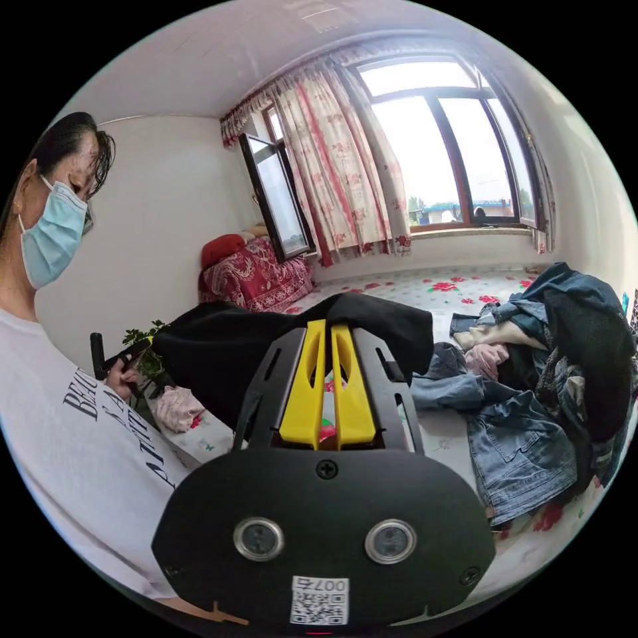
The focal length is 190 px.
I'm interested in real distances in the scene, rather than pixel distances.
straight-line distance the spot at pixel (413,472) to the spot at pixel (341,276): 2.1 m
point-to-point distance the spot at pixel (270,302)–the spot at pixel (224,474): 1.7 m
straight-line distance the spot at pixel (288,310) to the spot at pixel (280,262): 0.5 m
